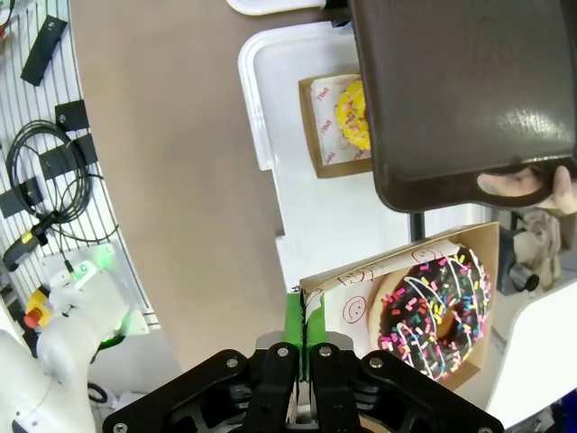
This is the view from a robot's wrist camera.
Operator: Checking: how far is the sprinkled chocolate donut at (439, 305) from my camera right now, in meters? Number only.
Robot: 0.169
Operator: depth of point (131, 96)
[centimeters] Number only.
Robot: 40.2
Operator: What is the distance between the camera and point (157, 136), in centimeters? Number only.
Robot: 42.6
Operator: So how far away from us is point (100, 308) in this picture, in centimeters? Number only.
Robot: 56.8
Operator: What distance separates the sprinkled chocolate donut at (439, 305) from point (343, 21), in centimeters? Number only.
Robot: 32.9
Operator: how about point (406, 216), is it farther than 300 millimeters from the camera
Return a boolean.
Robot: True
